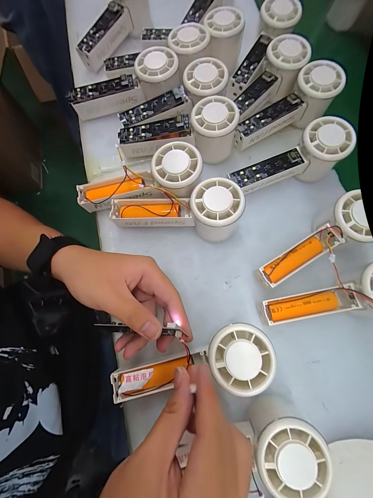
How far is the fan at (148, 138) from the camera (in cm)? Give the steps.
Opposite edges: (118, 132), (235, 133)
Physical size ~ 15.3 cm
Size in pixels = sqrt((235 - 118)**2 + (133 - 132)**2) = 117 px
Focal length ~ 220 px
Distance from the camera = focal length * physical size / size in pixels = 220 * 15.3 / 117 = 28.8 cm
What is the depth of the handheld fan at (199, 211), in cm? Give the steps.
Opposite edges: (113, 201), (238, 222)
Physical size ~ 15.5 cm
Size in pixels = sqrt((238 - 113)**2 + (222 - 201)**2) = 127 px
Distance from the camera = focal length * physical size / size in pixels = 220 * 15.5 / 127 = 26.9 cm
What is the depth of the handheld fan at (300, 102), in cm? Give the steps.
Opposite edges: (240, 150), (338, 65)
Physical size ~ 17.7 cm
Size in pixels = sqrt((338 - 240)**2 + (150 - 65)**2) = 130 px
Distance from the camera = focal length * physical size / size in pixels = 220 * 17.7 / 130 = 30.0 cm
